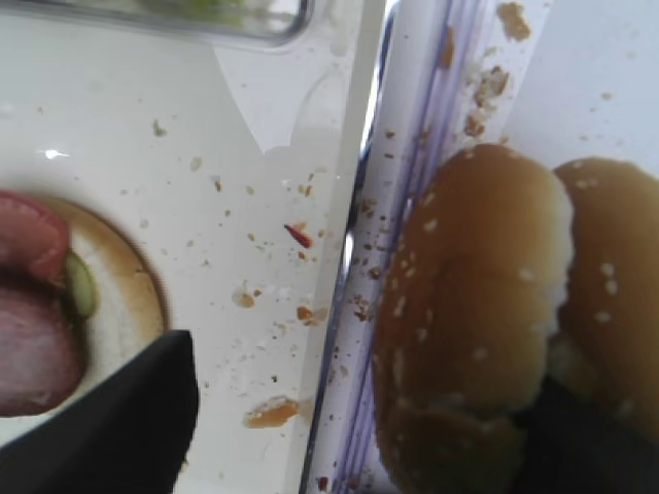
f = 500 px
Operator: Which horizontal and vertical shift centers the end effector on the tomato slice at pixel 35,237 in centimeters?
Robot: left 9.5, up 1.3
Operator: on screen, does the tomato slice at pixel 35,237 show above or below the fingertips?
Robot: above
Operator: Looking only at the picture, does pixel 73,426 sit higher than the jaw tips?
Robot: no
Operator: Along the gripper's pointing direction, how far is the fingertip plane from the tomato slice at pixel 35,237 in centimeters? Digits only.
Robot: 5.3
